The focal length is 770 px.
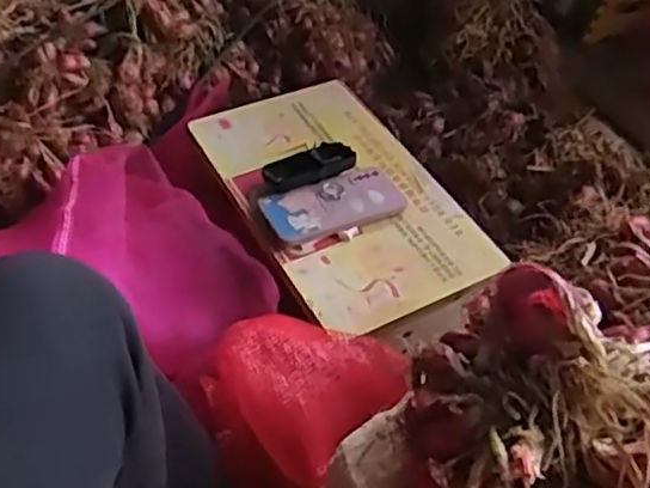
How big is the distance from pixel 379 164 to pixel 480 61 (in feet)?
1.328

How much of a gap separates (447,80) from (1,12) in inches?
26.46

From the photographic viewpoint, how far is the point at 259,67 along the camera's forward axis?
1137 mm

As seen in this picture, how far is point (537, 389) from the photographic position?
465 millimetres

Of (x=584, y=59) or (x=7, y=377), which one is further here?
(x=584, y=59)

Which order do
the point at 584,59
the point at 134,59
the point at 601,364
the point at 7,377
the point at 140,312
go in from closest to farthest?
the point at 7,377
the point at 601,364
the point at 140,312
the point at 134,59
the point at 584,59

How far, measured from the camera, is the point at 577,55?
1514 mm

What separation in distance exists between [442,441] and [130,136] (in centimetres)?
69.9

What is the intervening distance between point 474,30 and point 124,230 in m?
0.747

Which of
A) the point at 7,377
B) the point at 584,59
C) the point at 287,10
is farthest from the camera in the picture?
the point at 584,59

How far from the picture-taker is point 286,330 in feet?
2.365

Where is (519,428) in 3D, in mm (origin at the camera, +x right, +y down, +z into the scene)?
(111, 106, 441)

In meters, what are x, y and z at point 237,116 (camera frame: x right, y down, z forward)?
(-0.115, -0.167, 1.009)

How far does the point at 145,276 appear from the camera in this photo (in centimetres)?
81.4

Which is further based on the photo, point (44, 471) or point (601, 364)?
point (601, 364)

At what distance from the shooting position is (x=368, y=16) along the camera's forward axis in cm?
133.3

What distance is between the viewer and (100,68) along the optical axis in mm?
1006

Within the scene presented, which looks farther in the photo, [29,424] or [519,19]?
[519,19]

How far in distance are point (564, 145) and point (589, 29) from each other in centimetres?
58.6

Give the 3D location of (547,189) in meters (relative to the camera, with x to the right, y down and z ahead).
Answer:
(0.297, -0.072, 1.024)

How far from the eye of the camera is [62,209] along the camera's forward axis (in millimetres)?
823

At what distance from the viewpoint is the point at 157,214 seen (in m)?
0.866

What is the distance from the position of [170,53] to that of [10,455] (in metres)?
0.759
